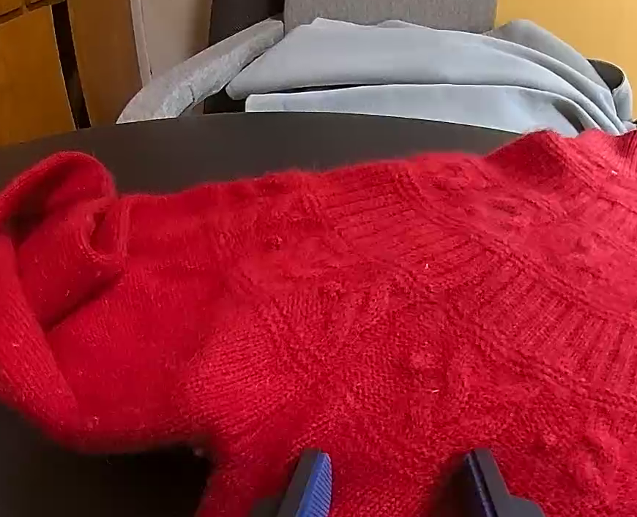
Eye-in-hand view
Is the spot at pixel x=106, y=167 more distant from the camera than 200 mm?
Yes

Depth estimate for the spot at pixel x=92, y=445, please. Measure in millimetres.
116

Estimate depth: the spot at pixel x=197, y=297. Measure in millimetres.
166

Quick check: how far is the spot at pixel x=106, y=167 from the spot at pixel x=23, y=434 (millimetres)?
215

